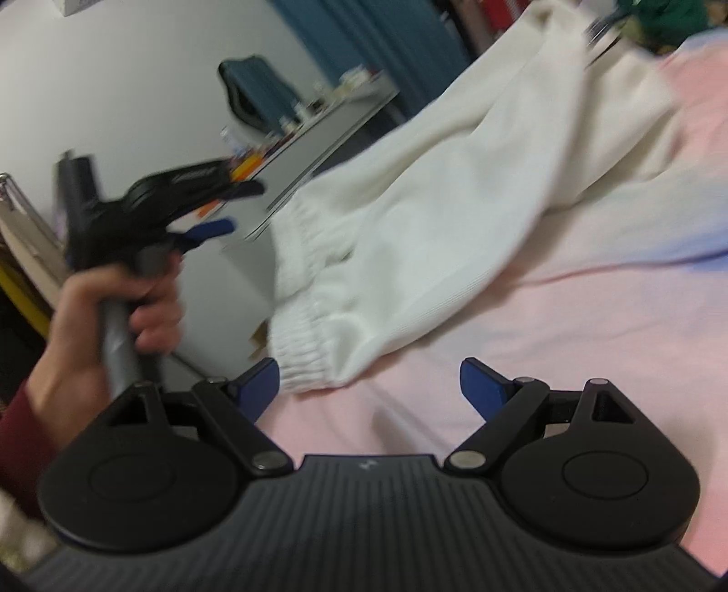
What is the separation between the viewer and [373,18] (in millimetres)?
1498

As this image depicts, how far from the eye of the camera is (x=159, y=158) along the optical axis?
1.372 metres

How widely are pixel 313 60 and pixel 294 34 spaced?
10.18 inches

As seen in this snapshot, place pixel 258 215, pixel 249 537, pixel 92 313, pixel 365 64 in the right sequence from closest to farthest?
pixel 249 537, pixel 92 313, pixel 258 215, pixel 365 64

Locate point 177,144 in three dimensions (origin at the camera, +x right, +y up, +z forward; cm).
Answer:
(-100.8, 77.0, 141.8)

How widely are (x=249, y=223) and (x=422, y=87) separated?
131.2cm

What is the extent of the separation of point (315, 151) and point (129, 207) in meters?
1.421

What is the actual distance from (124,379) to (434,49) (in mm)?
2056

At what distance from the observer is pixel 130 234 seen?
0.695ft

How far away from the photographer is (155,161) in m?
1.362

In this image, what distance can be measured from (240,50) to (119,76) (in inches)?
30.41

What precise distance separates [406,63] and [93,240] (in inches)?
79.13

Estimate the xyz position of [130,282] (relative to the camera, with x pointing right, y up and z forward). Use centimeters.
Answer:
(-18.2, 0.8, 20.9)

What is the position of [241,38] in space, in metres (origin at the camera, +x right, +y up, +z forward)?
(-0.826, 1.607, 1.571)

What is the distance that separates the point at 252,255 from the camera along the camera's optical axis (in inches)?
52.09

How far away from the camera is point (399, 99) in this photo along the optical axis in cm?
184.4

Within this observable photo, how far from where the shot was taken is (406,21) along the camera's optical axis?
1444 millimetres

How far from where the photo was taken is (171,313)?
9.32 inches

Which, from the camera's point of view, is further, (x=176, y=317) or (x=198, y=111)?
(x=198, y=111)

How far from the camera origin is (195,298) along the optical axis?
1.510m

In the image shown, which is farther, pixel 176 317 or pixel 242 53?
pixel 242 53

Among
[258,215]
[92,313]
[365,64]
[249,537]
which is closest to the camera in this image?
[249,537]

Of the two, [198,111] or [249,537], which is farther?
[198,111]
